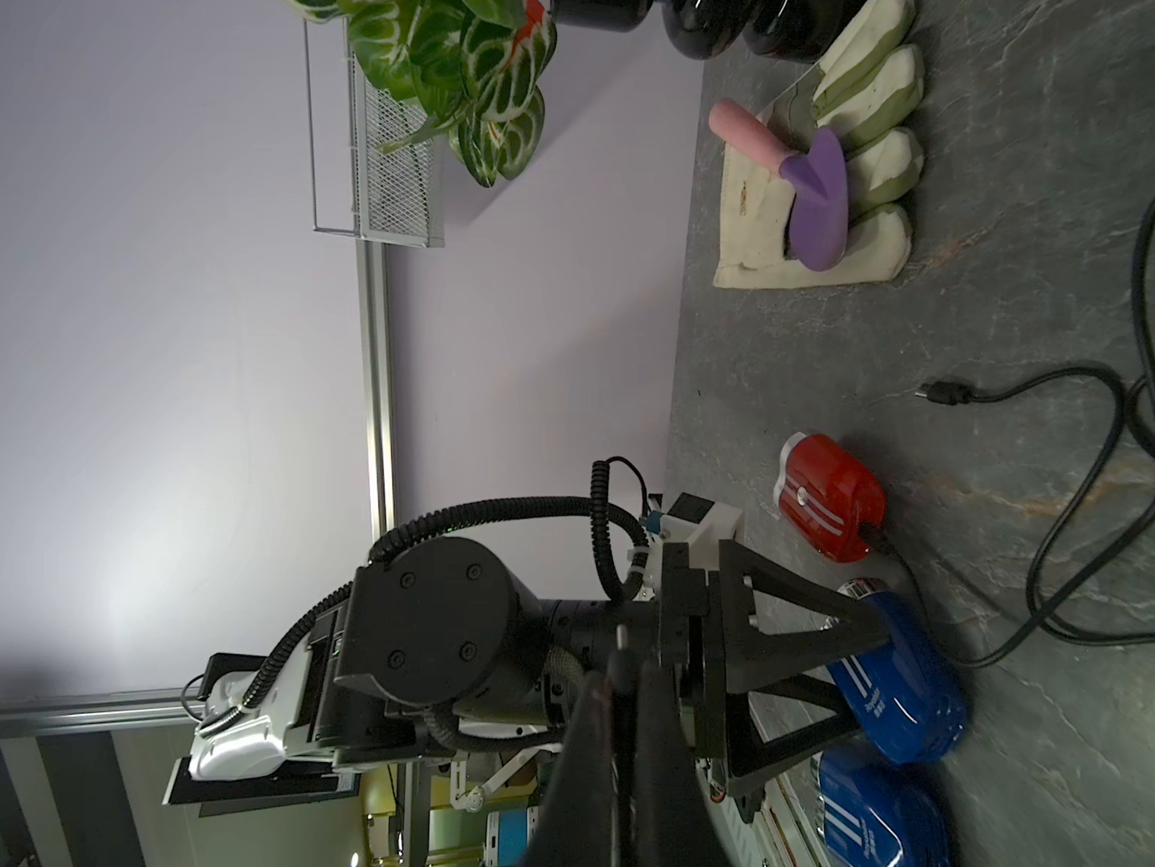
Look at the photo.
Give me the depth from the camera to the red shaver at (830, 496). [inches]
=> 10.7 inches
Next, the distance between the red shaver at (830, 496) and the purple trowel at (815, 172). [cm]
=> 19.2 centimeters
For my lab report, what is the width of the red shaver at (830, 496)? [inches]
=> 2.4 inches
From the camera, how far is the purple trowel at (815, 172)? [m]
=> 0.321 meters
